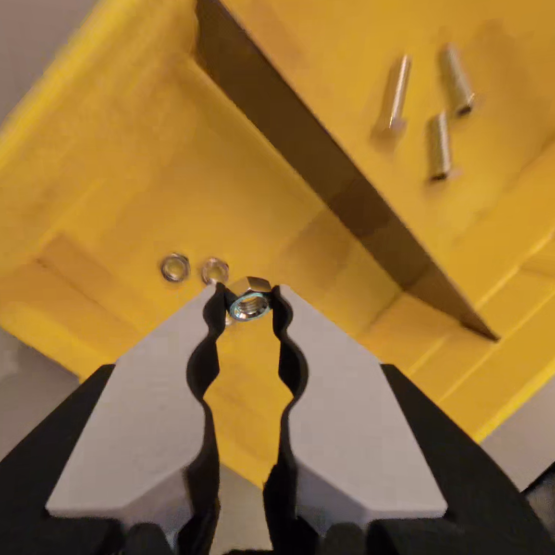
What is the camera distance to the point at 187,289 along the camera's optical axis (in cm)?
22.7

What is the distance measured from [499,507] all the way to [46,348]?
0.572 ft

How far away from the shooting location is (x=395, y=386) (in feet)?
0.289

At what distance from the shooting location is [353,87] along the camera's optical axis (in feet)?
0.746

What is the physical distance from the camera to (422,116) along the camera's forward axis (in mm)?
241

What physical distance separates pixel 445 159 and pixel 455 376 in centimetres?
12.4

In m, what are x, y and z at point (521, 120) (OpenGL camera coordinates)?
(0.144, 0.090, -0.258)

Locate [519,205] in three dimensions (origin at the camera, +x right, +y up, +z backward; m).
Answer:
(0.143, 0.040, -0.250)

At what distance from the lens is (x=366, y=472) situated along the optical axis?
0.218ft

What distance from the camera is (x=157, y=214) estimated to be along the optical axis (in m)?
0.214

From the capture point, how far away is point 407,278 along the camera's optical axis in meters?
0.232

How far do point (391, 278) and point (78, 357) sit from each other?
191 millimetres

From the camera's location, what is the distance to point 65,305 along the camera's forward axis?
0.187 metres

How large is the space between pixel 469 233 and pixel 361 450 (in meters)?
0.226

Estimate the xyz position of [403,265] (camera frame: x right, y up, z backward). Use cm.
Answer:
(6.7, 0.4, -21.8)

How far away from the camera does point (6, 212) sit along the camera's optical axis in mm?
129
